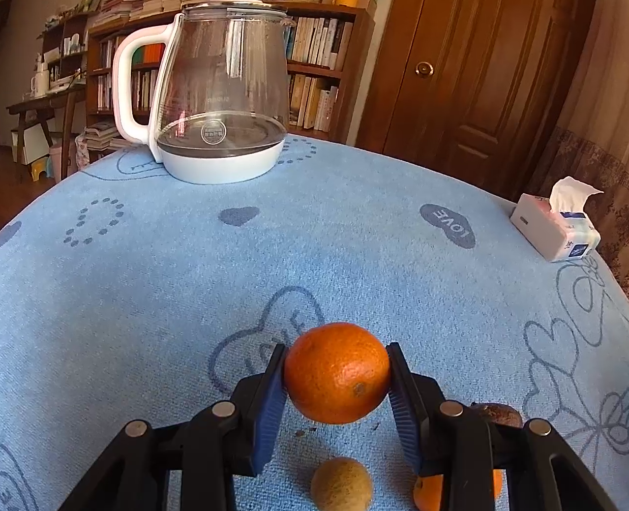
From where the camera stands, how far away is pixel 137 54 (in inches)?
45.85

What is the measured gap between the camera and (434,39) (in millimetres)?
940

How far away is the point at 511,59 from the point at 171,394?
57.31 inches

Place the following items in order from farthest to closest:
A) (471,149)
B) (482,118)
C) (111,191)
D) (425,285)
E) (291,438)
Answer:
(471,149), (482,118), (111,191), (425,285), (291,438)

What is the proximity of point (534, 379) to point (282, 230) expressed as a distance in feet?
0.735

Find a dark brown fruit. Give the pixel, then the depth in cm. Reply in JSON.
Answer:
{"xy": [499, 414], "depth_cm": 10.5}

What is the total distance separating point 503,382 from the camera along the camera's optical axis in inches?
6.17

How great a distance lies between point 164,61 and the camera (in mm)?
232

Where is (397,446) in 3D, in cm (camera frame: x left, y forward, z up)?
(-4.0, 12.4, -9.4)

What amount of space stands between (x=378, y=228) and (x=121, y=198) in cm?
24.1

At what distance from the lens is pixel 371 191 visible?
32.5cm

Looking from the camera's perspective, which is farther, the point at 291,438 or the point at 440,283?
the point at 440,283

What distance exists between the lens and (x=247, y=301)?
18.1 centimetres

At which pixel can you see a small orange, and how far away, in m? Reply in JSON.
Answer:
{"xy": [426, 495], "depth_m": 0.089}

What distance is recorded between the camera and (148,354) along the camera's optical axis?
0.140 meters

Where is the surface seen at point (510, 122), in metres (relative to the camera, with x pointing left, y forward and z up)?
(-0.827, 1.008, 0.594)

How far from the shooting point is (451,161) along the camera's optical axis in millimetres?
1195

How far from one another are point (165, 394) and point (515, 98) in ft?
4.719

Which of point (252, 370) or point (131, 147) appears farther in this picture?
point (131, 147)
